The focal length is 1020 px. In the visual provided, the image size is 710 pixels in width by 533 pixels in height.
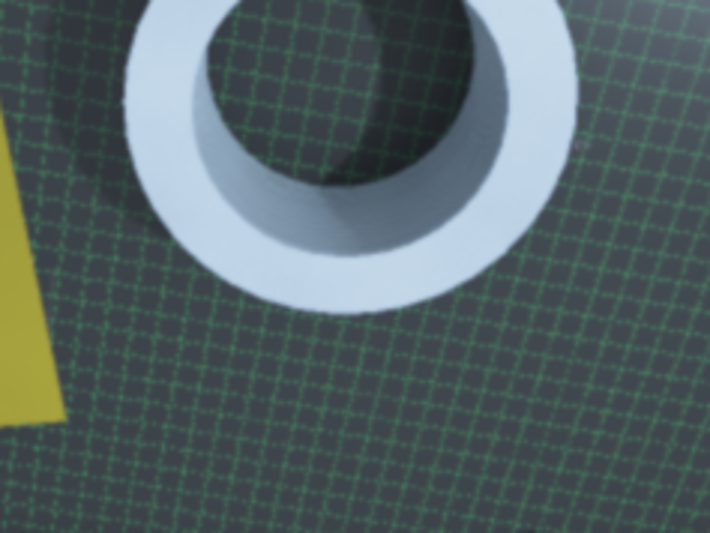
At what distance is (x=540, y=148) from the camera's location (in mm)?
250

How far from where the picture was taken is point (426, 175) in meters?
0.29

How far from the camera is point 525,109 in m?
0.25

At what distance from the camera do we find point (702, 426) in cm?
34.7

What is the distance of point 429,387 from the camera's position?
0.34 metres

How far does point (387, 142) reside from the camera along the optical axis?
298mm
